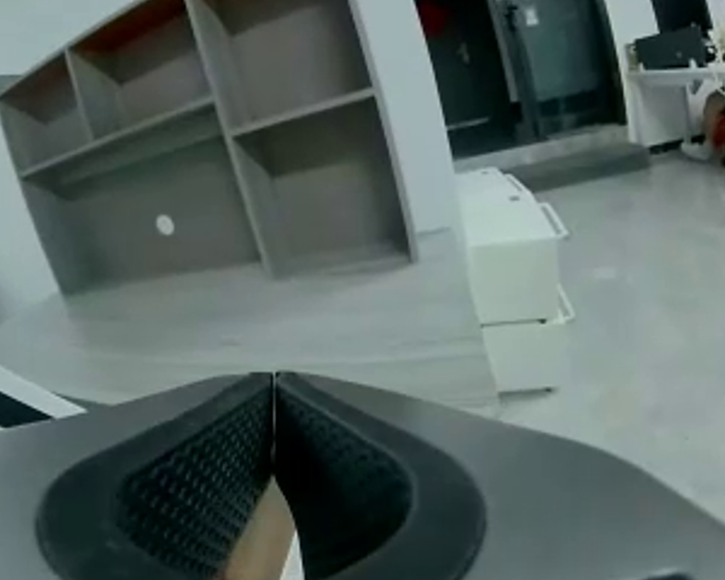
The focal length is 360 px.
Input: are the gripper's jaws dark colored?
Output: yes, they're dark
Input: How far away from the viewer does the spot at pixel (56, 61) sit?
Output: 48.0 centimeters.
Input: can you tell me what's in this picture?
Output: a dark gripper is in front of a desk with an empty shelf unit, with white drawers, a pale shiny floor and a dark doorway beyond.
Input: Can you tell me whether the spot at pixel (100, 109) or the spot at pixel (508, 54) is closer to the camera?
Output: The spot at pixel (100, 109).
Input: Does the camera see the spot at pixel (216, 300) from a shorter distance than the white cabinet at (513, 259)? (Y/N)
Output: Y.
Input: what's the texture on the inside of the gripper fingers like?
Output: a bumpy, grid-like texture
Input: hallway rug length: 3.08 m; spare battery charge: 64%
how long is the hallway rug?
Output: the hallway rug is 3.08 m long.
